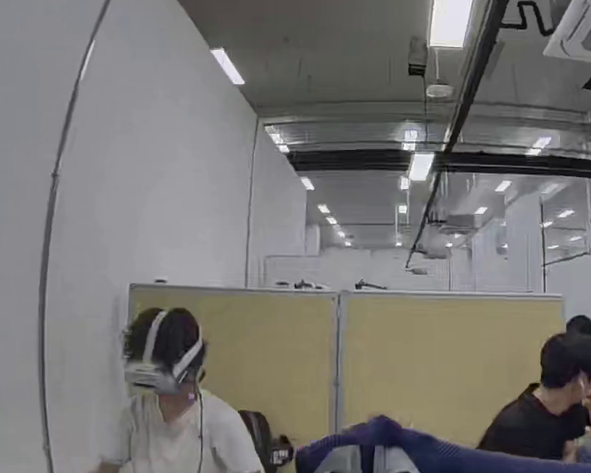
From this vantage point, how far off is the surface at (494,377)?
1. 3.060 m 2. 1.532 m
2

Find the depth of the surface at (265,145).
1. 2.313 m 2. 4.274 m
2

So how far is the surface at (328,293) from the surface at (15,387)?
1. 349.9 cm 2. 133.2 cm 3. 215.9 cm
2

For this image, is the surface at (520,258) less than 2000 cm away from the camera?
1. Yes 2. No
1

